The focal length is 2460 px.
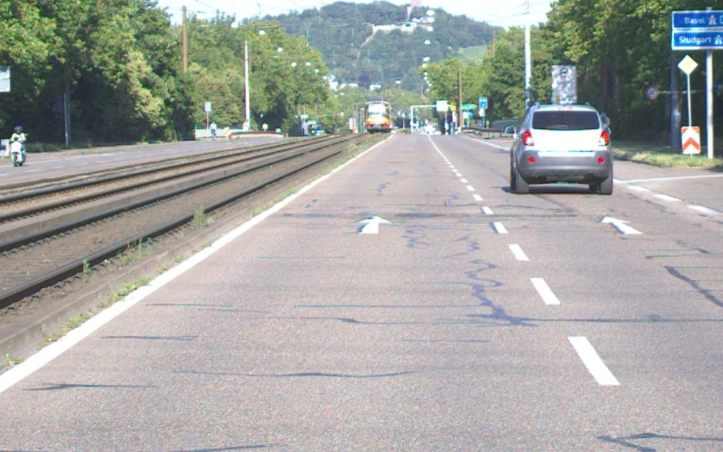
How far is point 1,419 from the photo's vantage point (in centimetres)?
1227

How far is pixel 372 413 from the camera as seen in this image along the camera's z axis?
41.2 ft

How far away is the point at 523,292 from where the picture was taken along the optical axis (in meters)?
20.8

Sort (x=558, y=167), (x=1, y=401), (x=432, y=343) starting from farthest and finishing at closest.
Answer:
(x=558, y=167) → (x=432, y=343) → (x=1, y=401)

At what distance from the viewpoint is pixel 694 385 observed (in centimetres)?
1380

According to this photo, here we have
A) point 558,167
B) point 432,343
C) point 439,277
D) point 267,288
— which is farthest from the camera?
point 558,167

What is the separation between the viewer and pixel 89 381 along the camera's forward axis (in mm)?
14067

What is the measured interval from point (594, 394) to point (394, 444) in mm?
2254

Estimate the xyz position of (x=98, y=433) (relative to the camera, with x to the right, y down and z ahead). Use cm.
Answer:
(-125, 98, 1184)

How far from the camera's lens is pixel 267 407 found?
42.1ft

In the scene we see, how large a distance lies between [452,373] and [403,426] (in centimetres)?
258

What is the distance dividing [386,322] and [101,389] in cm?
487

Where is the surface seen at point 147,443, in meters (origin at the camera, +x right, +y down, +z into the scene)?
(-0.98, 0.99, 11.43)

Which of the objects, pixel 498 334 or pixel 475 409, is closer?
pixel 475 409

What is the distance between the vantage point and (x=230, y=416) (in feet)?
40.7

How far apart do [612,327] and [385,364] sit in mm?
3077

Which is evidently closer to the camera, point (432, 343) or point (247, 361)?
point (247, 361)

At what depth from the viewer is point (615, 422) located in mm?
12217

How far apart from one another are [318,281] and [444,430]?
1056 cm

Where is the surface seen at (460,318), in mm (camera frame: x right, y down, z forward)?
(735, 683, 18349)

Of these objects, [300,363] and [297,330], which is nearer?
[300,363]

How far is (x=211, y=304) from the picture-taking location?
19.6 m

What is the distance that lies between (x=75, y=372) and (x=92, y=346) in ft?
4.76
